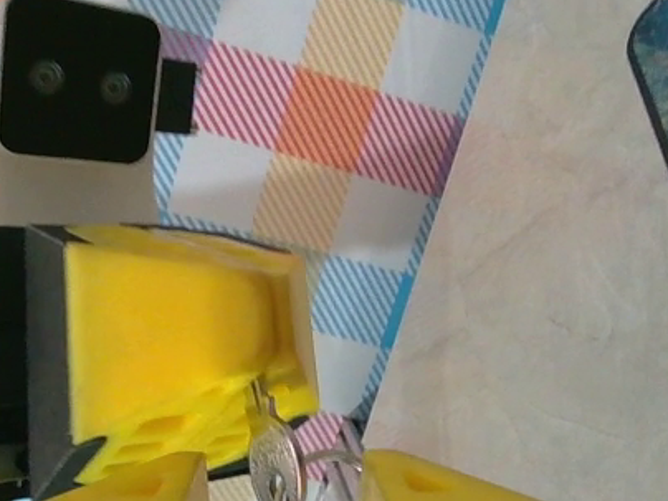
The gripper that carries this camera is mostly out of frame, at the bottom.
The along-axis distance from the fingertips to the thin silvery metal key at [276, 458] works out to 0.010m.
